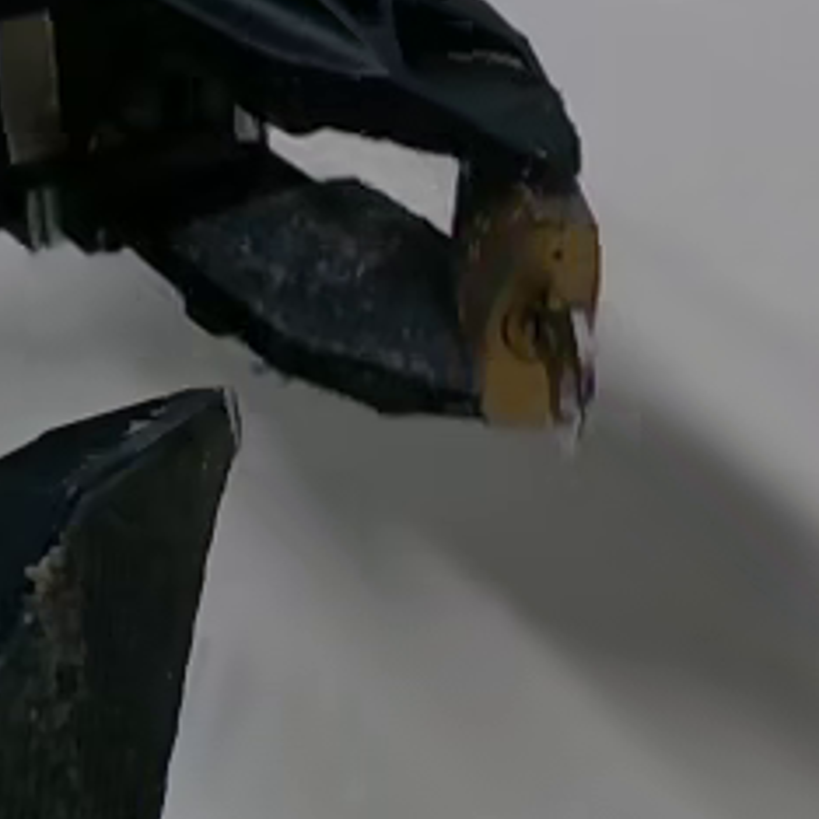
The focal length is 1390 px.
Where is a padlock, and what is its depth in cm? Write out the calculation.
Pixel: (526, 306)
Opposite edges: (528, 190), (528, 428)
Size in pixels = 428 - 190 = 238 px
True size ≈ 2.4 cm
Distance from the camera = focal length × true size / size in pixels = 1390 × 2.4 / 238 = 14.0 cm
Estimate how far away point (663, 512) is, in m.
0.236
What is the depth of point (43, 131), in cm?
16.9
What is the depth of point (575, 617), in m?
0.225
